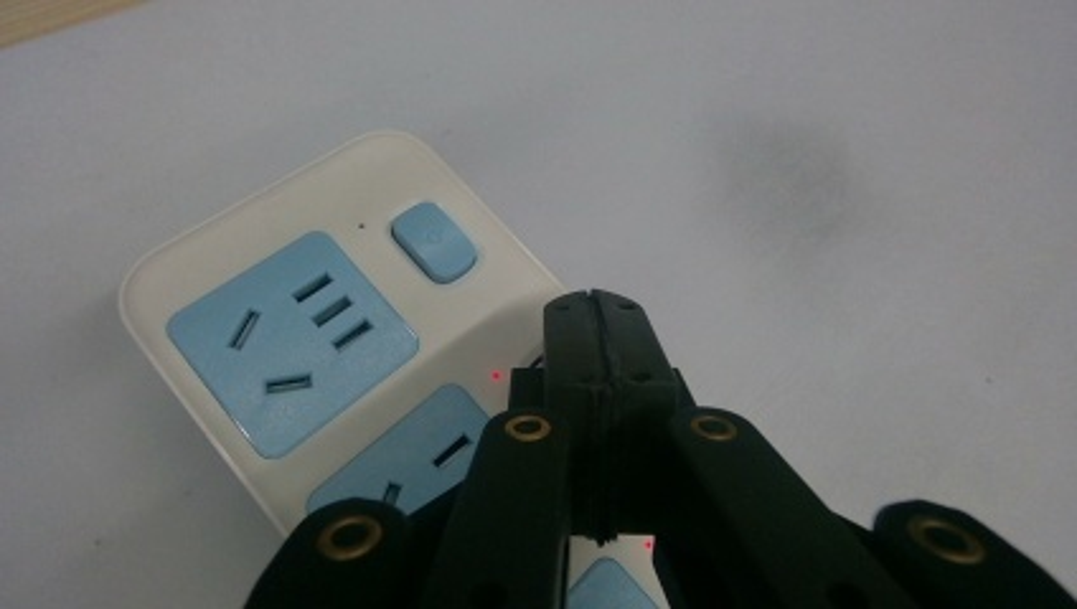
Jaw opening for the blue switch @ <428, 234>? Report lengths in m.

0.012

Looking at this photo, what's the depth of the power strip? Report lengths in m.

0.106

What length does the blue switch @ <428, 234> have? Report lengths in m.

0.019

